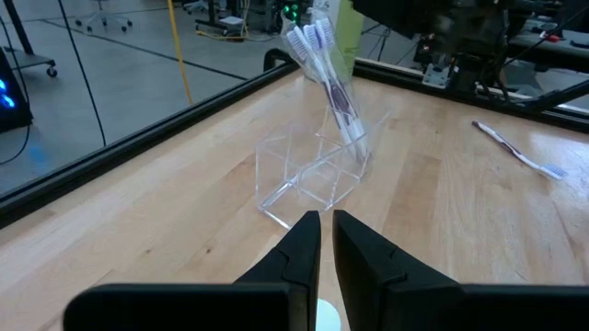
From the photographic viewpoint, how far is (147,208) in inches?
11.65

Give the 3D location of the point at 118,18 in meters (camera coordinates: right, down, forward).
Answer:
(-2.627, -2.193, 4.327)

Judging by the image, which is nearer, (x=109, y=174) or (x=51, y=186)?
(x=51, y=186)

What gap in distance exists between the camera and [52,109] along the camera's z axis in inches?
86.10

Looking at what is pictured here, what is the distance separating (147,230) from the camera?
0.273 meters

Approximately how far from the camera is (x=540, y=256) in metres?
0.299

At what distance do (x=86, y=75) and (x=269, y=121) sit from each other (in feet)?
10.050

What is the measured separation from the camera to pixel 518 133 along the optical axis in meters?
0.538

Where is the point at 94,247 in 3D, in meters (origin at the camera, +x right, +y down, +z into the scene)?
(-0.172, 0.068, 0.250)

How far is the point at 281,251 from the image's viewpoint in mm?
72

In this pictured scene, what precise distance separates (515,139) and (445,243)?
1.127 ft

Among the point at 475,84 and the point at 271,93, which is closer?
the point at 271,93

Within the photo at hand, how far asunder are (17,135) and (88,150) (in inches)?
20.08

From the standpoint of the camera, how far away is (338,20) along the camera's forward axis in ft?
1.874

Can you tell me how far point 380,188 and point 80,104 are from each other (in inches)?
105.53

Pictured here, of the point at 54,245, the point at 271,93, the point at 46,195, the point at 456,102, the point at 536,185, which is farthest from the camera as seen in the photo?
the point at 456,102

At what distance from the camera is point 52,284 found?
220 millimetres
